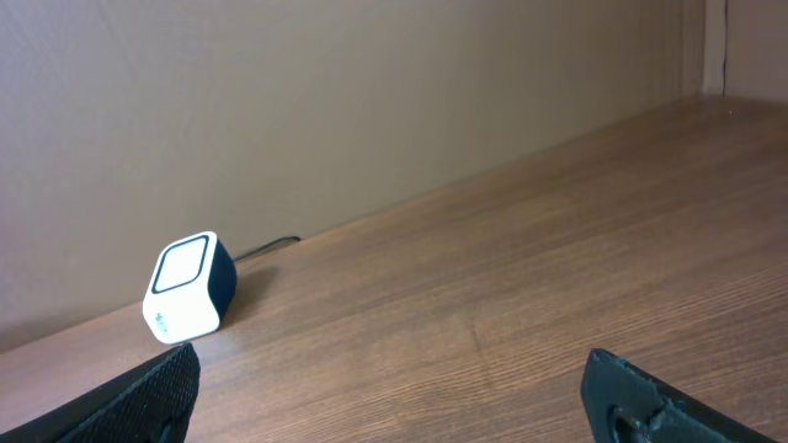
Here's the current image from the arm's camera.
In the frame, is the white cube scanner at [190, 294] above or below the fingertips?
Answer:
above
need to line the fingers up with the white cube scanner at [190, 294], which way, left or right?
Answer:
left
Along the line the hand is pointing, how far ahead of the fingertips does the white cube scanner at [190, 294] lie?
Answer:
0.316 m
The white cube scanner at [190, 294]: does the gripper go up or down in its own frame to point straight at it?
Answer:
down
